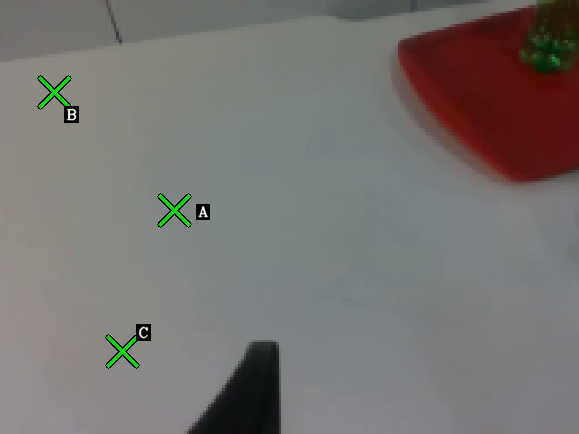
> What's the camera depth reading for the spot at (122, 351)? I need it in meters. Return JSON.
{"estimate_m": 0.432}
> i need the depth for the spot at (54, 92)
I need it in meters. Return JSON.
{"estimate_m": 0.659}
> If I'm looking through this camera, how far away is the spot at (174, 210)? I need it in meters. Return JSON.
{"estimate_m": 0.527}
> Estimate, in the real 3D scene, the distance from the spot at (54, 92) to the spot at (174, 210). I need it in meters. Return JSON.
{"estimate_m": 0.257}
